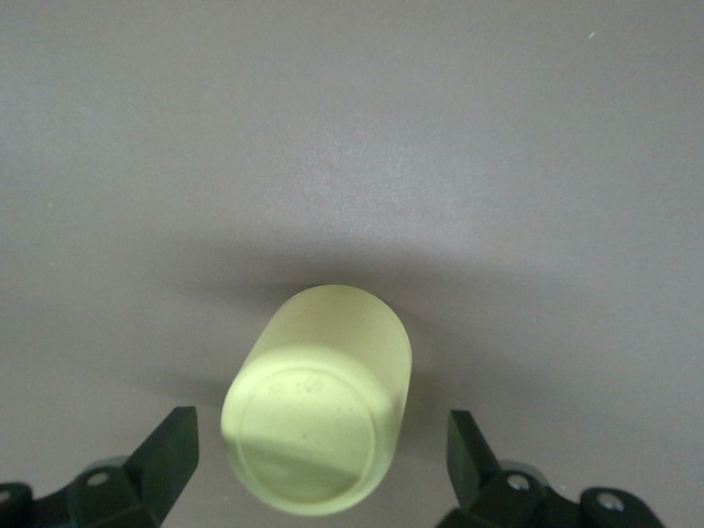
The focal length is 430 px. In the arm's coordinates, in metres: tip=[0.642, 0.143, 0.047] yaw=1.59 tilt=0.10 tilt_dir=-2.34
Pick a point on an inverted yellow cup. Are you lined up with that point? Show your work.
Inverted yellow cup: pixel (320, 414)
Spot straight below the gripper: (326, 420)
Error right in the picture: about 0.003 m
Error up in the picture: about 0.016 m
Picture right, in the arm's axes = (cos(yaw), sin(yaw)) = (cos(1.59), sin(1.59)) = (-0.019, 1.000)
Picture up, in the arm's axes = (-sin(yaw), cos(yaw)) = (-1.000, -0.019)
Move = error right * picture right + error up * picture up = 0.003 * (-0.019, 1.000) + 0.016 * (-1.000, -0.019) = (-0.016, 0.003) m
Target = tip + move = (0.642, 0.143) + (-0.016, 0.003) = (0.626, 0.146) m
Distance to move = sqrt((-0.016)^2 + 0.003^2) = 0.016 m
Lined up (within 0.02 m)? 0.016 < 0.02, so yes
